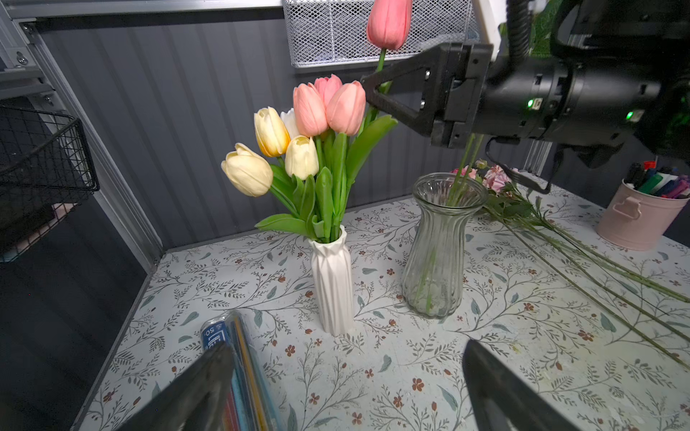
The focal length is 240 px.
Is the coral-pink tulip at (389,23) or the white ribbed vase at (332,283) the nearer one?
the coral-pink tulip
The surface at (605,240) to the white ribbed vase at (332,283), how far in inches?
~24.8 inches
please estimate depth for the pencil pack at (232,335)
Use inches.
~13.8 inches
